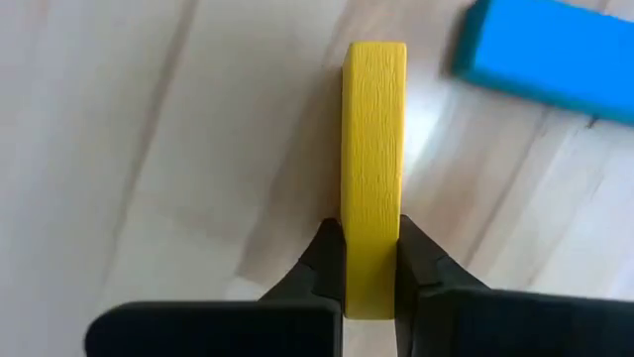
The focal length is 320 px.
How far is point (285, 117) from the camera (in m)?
0.111
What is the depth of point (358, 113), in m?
0.083
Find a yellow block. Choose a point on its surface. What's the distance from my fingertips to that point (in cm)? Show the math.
Where the fingertips would meet: at (352, 235), depth ~ 10.9 cm
Yellow block: at (373, 170), depth ~ 8.4 cm
Forward = object depth - fingertip depth = 8.4 - 10.9 = -2.5 cm
Right of the fingertips ~ 0.3 cm
Down from the fingertips ~ -2.1 cm
Total distance = sqrt(forward**2 + right**2 + down**2) = sqrt((-2.5)**2 + 0.3**2 + (-2.1)**2) = 3.3 cm
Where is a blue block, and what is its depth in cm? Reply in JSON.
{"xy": [555, 59], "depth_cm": 9.5}
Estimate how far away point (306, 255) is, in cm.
7.8
